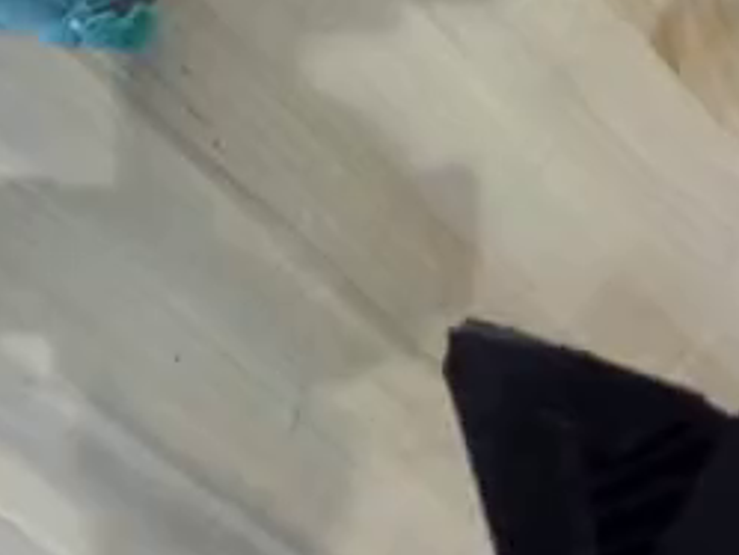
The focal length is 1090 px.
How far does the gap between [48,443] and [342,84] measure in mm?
166

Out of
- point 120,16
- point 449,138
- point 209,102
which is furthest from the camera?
point 449,138

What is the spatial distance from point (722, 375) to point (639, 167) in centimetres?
9.7

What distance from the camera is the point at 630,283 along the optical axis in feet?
1.41

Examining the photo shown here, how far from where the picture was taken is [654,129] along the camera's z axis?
41.1cm

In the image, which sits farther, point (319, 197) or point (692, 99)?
point (692, 99)

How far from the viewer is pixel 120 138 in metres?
0.36

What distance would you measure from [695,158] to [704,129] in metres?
0.01

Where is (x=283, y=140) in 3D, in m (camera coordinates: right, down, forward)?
(-0.030, -0.047, 0.373)

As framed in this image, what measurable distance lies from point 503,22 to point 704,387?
0.17 meters

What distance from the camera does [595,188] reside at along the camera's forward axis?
1.352ft

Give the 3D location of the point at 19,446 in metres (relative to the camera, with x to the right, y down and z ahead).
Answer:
(-0.127, 0.062, 0.382)

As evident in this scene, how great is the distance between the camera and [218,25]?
0.35 m

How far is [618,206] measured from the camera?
41.7cm

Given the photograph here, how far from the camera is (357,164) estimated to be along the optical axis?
384 millimetres

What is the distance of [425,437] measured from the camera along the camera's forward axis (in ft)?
1.40

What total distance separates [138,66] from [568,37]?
149mm

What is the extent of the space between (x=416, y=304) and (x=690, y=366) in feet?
0.38

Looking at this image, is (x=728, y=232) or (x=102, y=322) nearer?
(x=102, y=322)

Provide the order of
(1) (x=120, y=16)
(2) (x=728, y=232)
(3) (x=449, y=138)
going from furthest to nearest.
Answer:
1. (2) (x=728, y=232)
2. (3) (x=449, y=138)
3. (1) (x=120, y=16)

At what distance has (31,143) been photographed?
1.146 ft

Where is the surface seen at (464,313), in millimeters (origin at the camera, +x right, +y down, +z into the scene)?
(34, 13, 414)

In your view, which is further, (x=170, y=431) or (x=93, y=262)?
(x=170, y=431)
